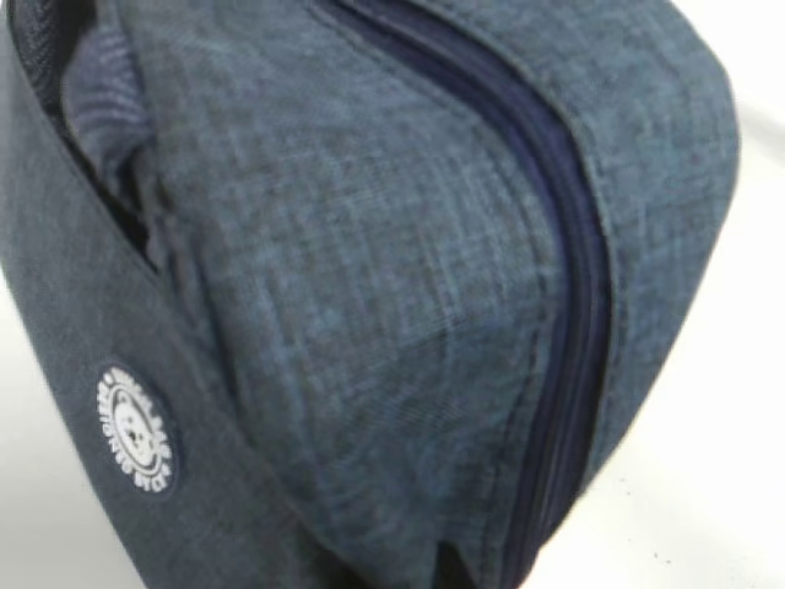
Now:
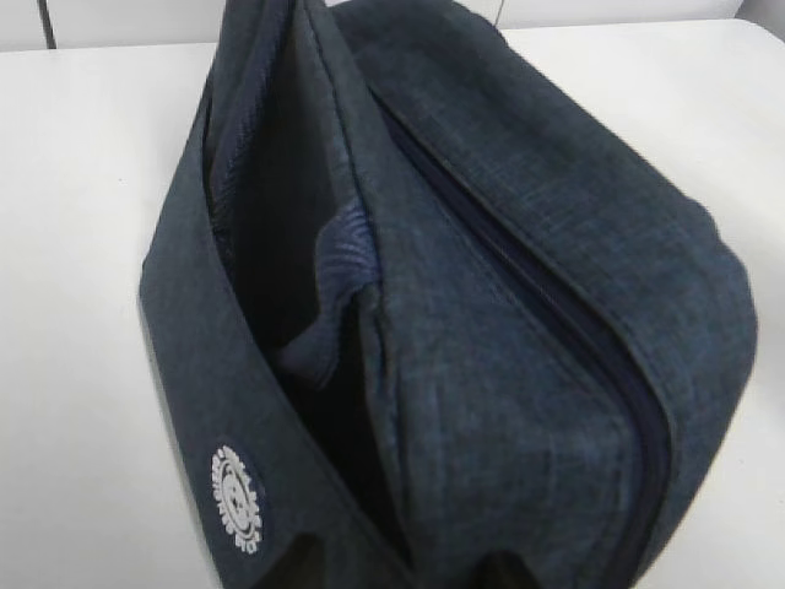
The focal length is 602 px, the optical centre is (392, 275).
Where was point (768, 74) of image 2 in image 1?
out of view
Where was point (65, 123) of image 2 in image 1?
out of view
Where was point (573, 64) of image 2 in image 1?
out of view
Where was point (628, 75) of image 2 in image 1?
out of view
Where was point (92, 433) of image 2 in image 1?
out of view
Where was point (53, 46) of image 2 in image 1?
out of view
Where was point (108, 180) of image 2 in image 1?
out of view
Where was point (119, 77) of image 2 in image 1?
out of view
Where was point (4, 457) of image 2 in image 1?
out of view
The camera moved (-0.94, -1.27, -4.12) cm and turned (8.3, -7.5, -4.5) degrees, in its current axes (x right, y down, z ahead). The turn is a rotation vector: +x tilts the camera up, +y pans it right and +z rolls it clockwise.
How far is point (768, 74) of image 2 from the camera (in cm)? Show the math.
Match in image 1: out of view, so can't triangulate
Depth by eye: about 63.4 cm
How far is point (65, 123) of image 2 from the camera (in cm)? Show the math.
Match in image 1: out of view, so can't triangulate
Depth by eye: about 39.0 cm
